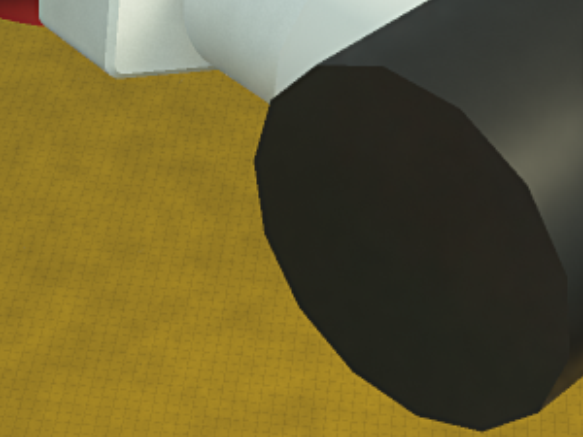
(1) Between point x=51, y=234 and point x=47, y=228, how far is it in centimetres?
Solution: 1.2
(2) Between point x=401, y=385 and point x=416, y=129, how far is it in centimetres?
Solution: 8.0
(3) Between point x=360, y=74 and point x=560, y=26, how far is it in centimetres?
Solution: 4.9
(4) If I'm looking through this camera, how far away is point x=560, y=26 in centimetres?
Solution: 40.1
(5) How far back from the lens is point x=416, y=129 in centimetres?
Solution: 38.7
